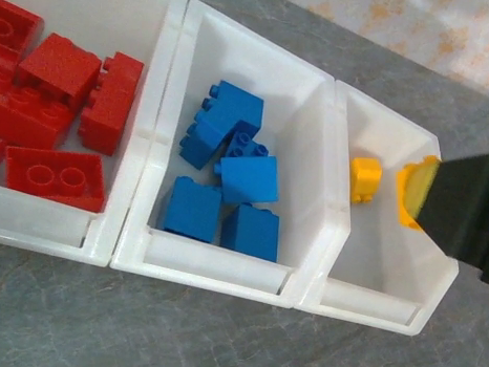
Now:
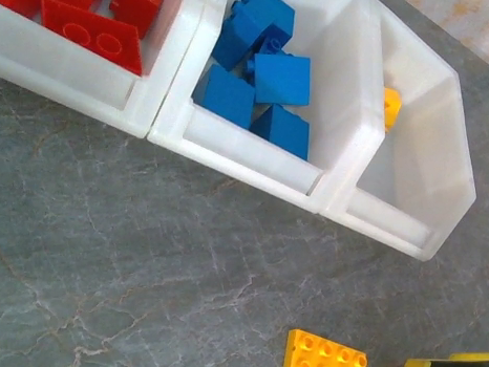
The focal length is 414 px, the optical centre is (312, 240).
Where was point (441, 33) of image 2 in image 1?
[428, 74]
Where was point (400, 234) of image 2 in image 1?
[378, 312]
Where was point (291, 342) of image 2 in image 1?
out of view
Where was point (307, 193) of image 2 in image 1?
[277, 292]
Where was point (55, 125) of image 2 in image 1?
[19, 257]
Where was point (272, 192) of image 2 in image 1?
[237, 293]
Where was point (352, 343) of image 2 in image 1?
out of view
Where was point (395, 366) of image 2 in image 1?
out of view
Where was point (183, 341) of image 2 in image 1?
out of view
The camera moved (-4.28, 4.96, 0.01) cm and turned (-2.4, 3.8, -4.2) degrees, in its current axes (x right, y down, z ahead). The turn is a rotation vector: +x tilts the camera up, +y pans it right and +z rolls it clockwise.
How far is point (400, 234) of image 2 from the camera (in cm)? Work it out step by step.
Match in image 1: (378, 312)
Lens distortion: small
Corrected for the turn = (378, 312) rotated by (2.4, -3.8, 4.2) degrees = (345, 297)
Parallax in y = 297 − 234 = 63 px
Pixels from centre = 297 − 240 = 57 px
Depth = (focal length × move down − pixels from centre × move ahead) / parallax = (414 × 4.96 − 57 × 0.01) / 63 = (2053.44 − 0.57) / 63 = 2052.87 / 63 = 32.6 cm
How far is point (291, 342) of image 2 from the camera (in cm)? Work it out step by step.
Match in image 1: out of view, so can't triangulate
Depth ≈ 26.6 cm
